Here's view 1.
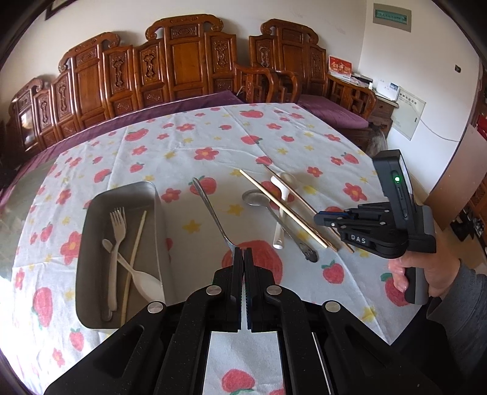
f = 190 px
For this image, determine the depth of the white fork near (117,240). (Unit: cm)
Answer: 23.6 centimetres
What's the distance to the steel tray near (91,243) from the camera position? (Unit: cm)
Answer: 20.5 centimetres
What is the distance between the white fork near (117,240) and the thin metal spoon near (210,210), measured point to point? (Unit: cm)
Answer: 15.9 centimetres
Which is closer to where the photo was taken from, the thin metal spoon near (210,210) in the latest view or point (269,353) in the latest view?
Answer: point (269,353) in the latest view
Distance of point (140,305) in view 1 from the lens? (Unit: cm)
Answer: 18.7 centimetres
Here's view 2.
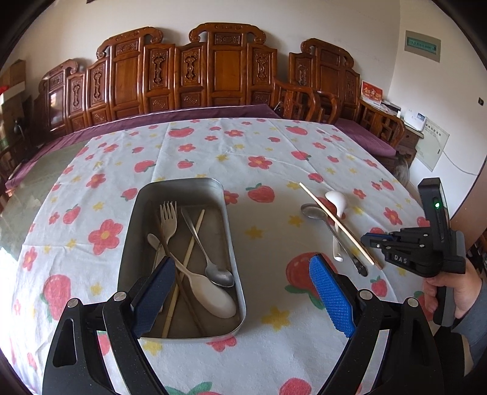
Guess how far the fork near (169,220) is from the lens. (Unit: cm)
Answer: 25.4 centimetres
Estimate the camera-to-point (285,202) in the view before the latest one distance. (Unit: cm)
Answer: 30.4 centimetres
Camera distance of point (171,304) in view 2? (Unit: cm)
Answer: 18.3 centimetres
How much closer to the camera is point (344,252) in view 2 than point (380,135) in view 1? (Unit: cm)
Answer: 105.9 centimetres
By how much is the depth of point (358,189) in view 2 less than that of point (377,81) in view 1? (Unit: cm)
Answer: 80.1 centimetres
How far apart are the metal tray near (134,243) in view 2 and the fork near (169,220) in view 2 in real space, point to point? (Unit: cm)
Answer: 6.7 centimetres
